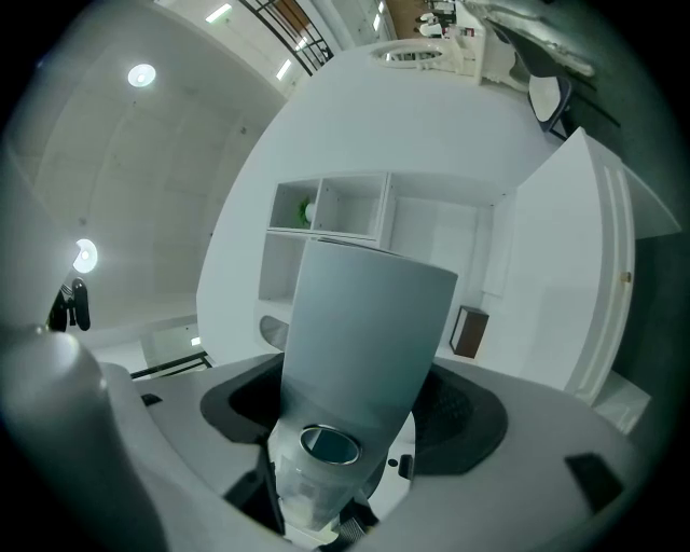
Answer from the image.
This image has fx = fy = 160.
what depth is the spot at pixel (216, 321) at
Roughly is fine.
It's roughly 160 cm from the lens.
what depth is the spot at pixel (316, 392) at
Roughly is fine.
It's roughly 8 cm from the lens.
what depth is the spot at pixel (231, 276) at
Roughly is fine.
It's roughly 140 cm from the lens.
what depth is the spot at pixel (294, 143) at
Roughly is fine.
It's roughly 108 cm from the lens.
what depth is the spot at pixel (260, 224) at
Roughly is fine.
It's roughly 121 cm from the lens.
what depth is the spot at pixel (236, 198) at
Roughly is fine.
It's roughly 140 cm from the lens.
